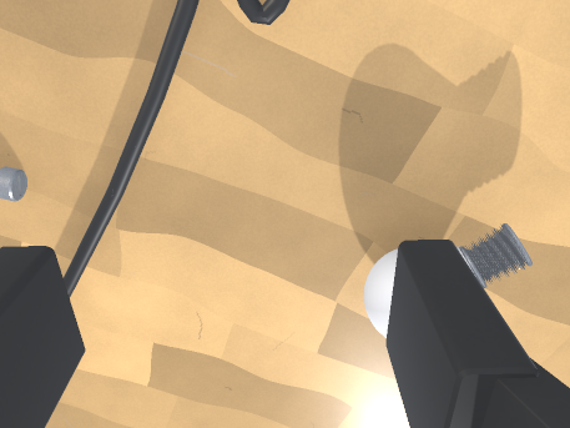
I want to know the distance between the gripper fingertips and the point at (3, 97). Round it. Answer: It's 12 centimeters.
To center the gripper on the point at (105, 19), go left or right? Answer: Left.
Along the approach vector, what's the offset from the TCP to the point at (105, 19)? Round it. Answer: About 8 centimeters.
